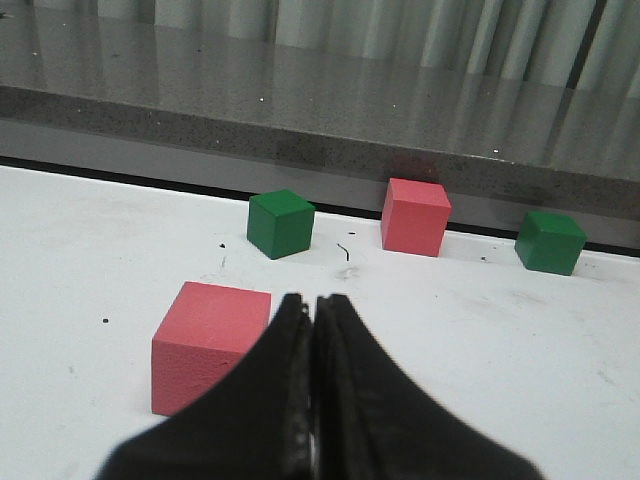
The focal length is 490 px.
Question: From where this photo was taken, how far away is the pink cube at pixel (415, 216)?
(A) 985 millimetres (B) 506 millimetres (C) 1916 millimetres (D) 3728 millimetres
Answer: (B) 506 millimetres

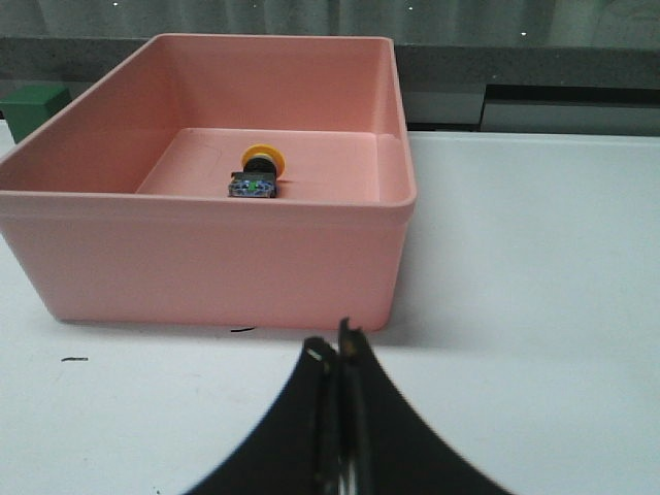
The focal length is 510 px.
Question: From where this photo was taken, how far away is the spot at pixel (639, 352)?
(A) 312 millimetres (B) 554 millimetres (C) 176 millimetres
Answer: (A) 312 millimetres

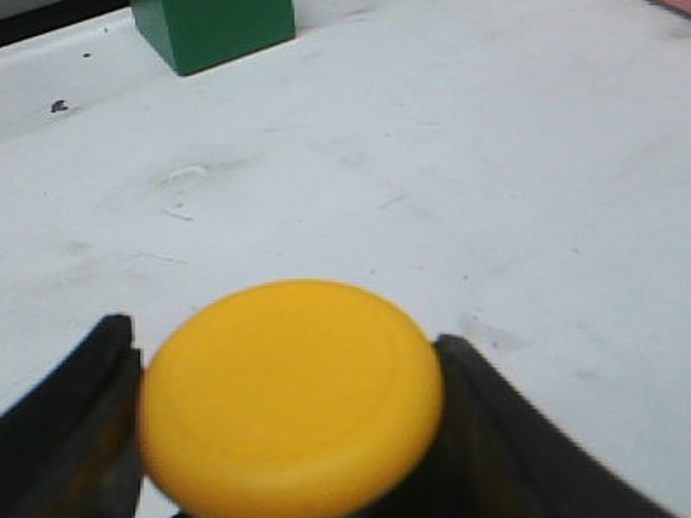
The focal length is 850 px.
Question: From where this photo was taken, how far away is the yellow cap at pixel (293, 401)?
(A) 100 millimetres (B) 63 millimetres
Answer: (A) 100 millimetres

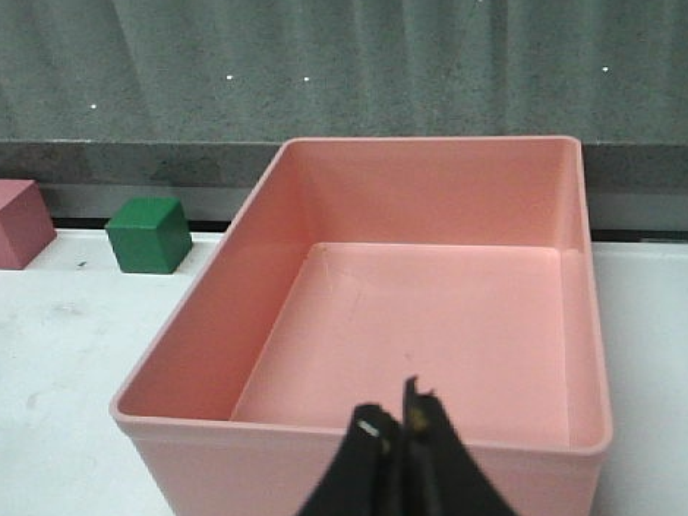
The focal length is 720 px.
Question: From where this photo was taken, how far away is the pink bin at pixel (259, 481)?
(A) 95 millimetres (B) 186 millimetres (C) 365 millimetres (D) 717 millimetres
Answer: (C) 365 millimetres

